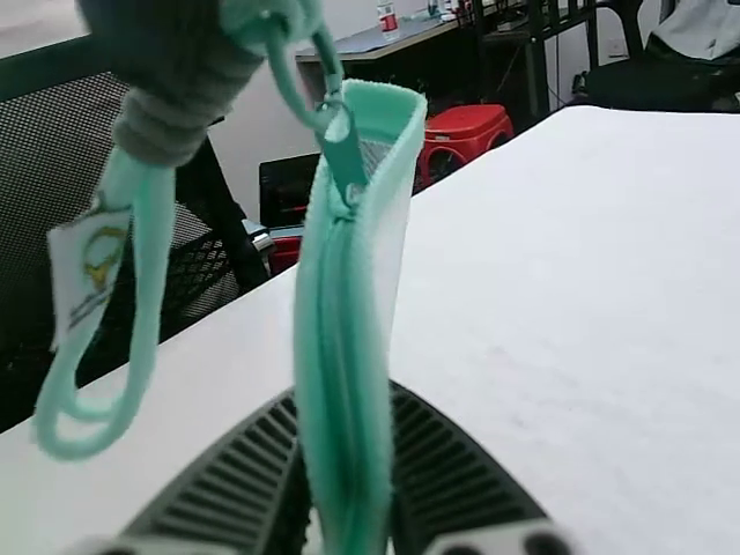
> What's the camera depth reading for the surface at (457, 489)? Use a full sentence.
The distance between the lens and the surface at (457, 489) is 91 mm.
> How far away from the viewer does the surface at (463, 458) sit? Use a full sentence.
The surface at (463, 458) is at a depth of 97 mm.
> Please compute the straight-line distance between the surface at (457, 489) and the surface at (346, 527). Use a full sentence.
In the real scene, the surface at (457, 489) and the surface at (346, 527) are separated by 22 mm, point to point.
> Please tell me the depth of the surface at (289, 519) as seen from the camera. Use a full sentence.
The depth of the surface at (289, 519) is 89 mm.
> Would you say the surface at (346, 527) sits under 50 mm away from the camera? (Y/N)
N.
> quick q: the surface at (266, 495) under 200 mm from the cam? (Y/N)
Y.
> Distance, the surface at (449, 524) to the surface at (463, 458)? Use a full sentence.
Going straight from the surface at (449, 524) to the surface at (463, 458) covers 15 mm.
